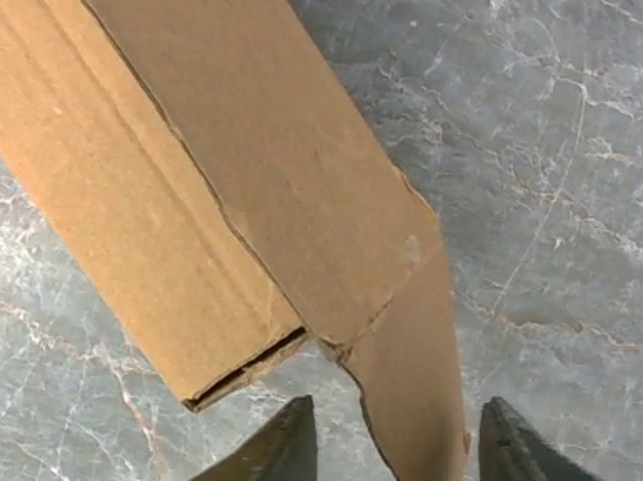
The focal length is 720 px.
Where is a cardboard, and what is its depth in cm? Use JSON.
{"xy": [115, 44], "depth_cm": 12.0}
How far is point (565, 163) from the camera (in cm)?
34.4
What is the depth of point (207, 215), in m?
0.137
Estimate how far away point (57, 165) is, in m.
0.136
